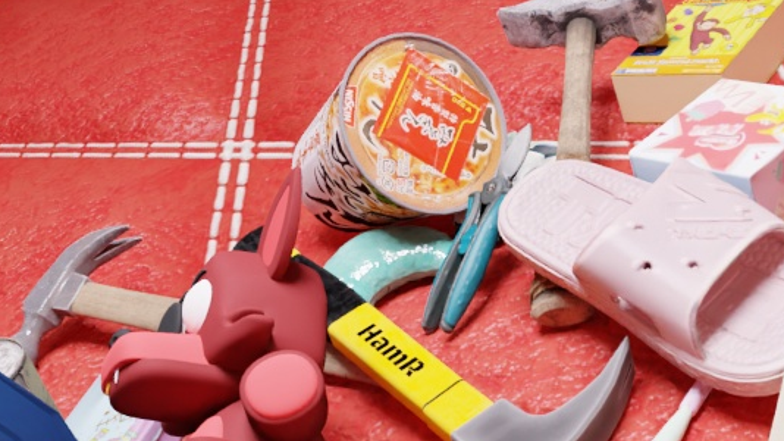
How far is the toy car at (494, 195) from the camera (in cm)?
92.6
